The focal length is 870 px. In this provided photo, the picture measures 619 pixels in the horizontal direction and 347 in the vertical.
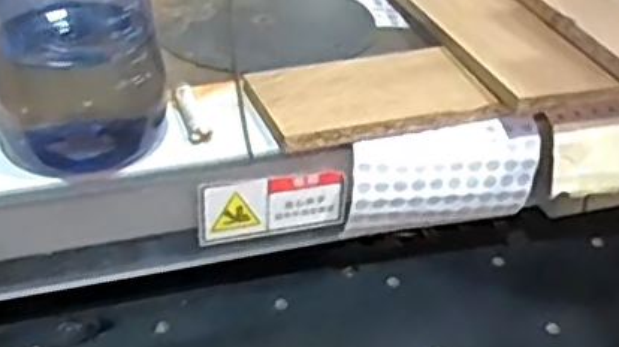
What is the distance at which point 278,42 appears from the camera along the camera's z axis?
0.69m

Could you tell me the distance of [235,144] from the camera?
563 millimetres

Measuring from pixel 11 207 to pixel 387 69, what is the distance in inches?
10.71

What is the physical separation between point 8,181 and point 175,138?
0.353ft

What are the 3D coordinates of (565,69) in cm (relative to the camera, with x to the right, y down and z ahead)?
(17.3, -7.1, 60.5)

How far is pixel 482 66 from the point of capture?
2.035 ft

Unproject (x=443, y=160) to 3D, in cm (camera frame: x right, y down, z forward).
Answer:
(8.9, -0.9, 59.3)

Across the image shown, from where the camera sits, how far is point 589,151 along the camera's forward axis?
620 millimetres

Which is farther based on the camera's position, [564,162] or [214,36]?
[214,36]

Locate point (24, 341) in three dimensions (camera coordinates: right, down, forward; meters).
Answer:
(-0.185, 0.110, 0.562)

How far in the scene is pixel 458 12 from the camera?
0.69m

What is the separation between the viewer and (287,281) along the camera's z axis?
0.62 meters

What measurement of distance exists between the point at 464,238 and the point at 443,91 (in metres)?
0.13

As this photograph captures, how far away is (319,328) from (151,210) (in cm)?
13.7

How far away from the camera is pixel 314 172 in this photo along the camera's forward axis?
0.57m

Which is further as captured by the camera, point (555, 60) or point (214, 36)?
point (214, 36)

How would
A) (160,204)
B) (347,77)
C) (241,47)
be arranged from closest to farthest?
(160,204)
(347,77)
(241,47)

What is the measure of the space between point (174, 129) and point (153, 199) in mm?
50

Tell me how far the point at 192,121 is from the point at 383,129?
12.6 cm

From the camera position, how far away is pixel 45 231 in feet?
1.75

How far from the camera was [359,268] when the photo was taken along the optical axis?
25.07 inches

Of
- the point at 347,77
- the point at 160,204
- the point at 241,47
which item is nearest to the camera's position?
the point at 160,204

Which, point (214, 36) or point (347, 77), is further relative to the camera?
point (214, 36)
